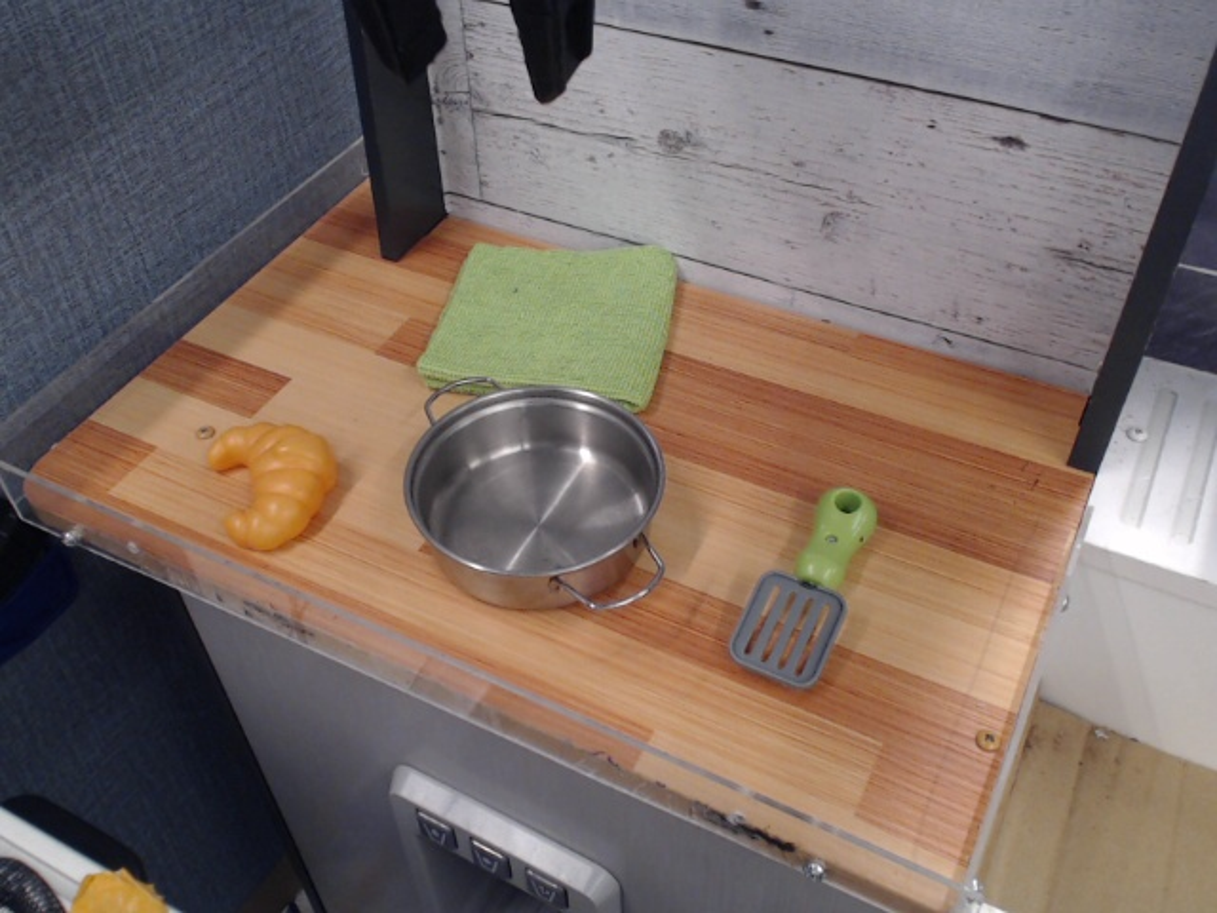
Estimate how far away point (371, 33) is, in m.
0.389
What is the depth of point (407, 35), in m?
0.395
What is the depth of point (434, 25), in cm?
40.6
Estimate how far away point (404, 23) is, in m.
0.392
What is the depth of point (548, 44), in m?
0.357
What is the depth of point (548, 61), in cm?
36.3
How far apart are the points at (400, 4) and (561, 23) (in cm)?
5.9
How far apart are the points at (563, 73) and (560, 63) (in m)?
0.005
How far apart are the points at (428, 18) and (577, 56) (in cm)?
5.9
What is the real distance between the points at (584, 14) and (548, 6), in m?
0.028
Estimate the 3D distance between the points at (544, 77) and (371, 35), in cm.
6.7
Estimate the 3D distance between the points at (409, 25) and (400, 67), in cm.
1.4
